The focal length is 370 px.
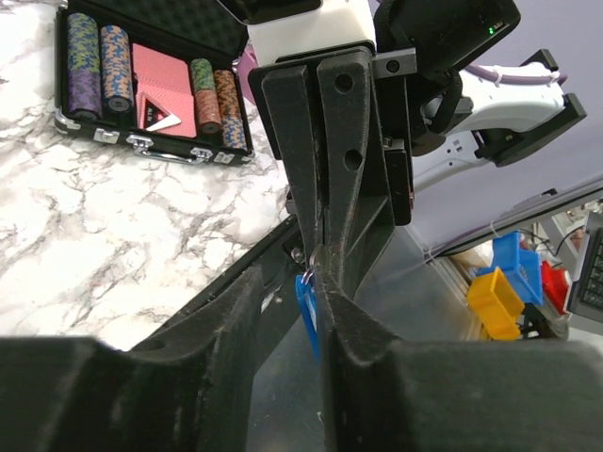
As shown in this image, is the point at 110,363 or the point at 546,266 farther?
the point at 546,266

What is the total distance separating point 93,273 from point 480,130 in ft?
1.760

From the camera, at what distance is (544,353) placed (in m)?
0.033

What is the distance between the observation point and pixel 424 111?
11.09 inches

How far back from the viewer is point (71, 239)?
1.498 ft

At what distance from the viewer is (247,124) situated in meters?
0.679

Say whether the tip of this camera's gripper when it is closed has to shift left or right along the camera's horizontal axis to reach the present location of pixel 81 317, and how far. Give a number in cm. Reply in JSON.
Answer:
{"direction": "left", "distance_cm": 25.7}

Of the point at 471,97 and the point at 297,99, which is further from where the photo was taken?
the point at 471,97

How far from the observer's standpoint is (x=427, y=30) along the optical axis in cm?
21.2

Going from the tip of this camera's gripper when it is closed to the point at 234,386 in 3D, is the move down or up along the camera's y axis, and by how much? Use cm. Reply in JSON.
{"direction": "down", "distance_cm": 2.0}

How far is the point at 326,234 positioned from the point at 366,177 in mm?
45

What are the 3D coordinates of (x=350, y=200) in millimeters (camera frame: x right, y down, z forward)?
(21, -14, 168)

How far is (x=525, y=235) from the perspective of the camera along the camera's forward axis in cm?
132.9

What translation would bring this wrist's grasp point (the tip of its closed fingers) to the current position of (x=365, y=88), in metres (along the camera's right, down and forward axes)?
(0.032, -0.079, 0.007)

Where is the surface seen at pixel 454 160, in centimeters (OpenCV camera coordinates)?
(21.6, -10.0, 52.6)

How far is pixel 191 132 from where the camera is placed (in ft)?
1.989

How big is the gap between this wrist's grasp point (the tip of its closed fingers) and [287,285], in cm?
49.8

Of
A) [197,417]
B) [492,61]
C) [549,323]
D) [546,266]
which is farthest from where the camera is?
[549,323]

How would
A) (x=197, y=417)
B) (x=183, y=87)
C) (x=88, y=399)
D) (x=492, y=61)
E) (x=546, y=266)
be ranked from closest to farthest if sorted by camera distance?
(x=88, y=399)
(x=197, y=417)
(x=183, y=87)
(x=492, y=61)
(x=546, y=266)

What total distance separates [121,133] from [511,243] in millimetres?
1054

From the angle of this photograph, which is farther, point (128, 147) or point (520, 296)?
point (520, 296)

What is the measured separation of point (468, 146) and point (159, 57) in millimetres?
517

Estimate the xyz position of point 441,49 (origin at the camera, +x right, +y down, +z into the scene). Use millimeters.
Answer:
(82, -108, 217)

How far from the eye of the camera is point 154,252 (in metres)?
0.516

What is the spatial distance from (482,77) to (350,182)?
10.27 inches

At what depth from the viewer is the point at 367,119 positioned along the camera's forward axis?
0.162 m

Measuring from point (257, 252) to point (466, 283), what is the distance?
688 millimetres
